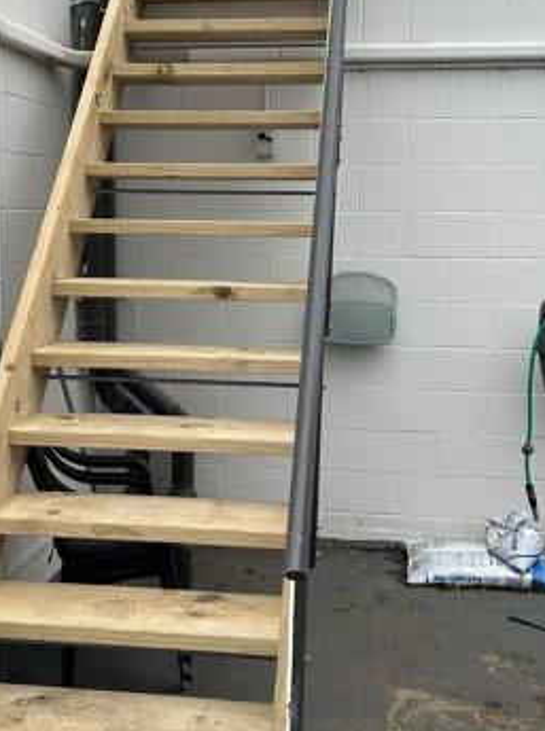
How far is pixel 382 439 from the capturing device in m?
4.58

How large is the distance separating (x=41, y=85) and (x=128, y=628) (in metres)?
2.39

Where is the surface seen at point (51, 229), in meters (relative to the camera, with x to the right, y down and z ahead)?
(-0.67, -0.41, 3.14)

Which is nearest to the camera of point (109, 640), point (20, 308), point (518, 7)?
point (109, 640)

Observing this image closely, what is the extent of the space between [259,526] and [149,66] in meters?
1.97

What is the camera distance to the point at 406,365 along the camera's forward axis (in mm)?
4538

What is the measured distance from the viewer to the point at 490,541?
14.4ft

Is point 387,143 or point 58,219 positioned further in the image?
point 387,143

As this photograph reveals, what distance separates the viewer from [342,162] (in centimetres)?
443

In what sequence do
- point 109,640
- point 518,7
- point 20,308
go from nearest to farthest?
point 109,640, point 20,308, point 518,7

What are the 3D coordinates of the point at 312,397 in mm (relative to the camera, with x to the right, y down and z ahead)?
(80, 64, 2089)

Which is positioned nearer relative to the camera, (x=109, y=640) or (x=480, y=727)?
(x=109, y=640)

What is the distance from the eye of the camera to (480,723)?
10.1ft

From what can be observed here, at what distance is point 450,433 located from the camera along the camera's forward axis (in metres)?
4.55

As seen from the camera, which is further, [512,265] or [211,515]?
[512,265]

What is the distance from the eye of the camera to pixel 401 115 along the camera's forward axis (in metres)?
4.40

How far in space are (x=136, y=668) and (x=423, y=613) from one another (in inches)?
44.9

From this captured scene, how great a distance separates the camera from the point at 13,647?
11.0 ft

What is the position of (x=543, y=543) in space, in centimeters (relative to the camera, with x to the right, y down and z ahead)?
(112, 74, 436)

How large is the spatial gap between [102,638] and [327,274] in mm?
979

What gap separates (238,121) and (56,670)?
193 cm

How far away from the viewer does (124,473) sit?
3298 millimetres

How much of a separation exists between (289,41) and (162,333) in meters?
1.37
